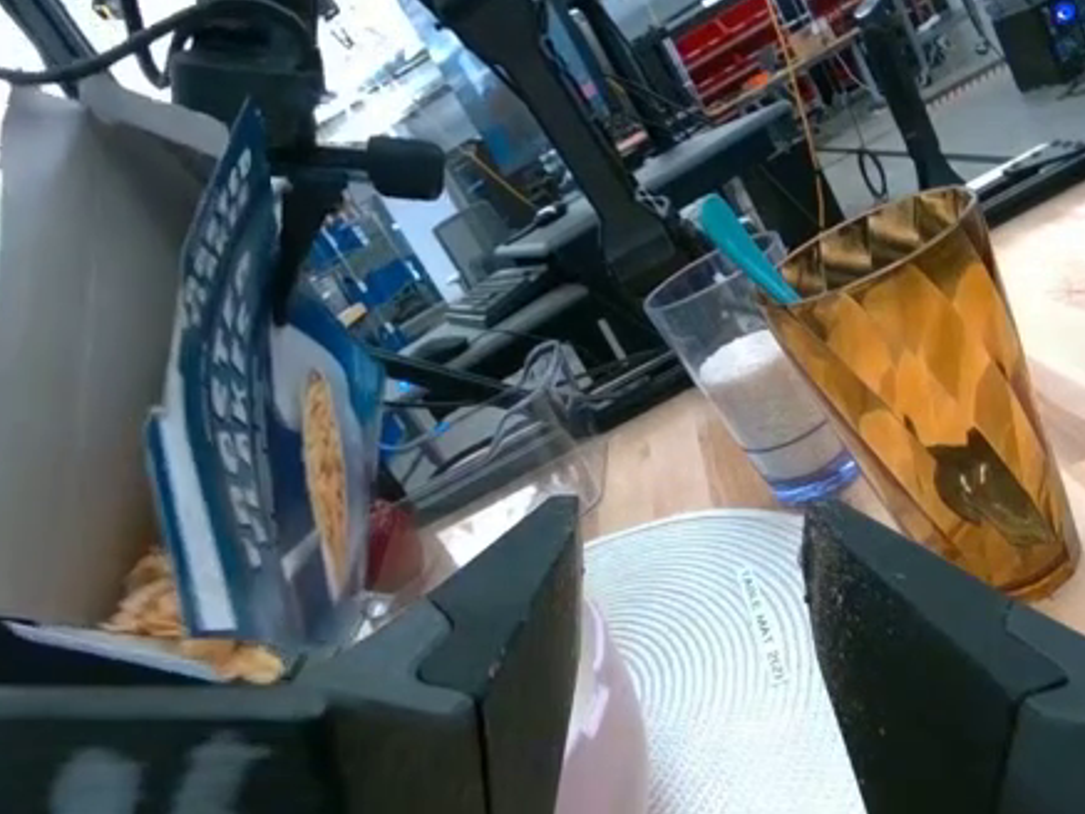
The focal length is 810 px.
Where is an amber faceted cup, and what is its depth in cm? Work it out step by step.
Location: (944, 393)
Opposite edges: (849, 443), (1028, 376)
Size in pixels = √((1028 - 849)² + (443 - 376)²) = 191 px
Real size ≈ 6.9 cm
Depth = focal length × real size / size in pixels = 810 × 6.9 / 191 = 29.3 cm
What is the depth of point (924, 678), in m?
0.072
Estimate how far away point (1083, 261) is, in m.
0.578
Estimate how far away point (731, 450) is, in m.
0.613
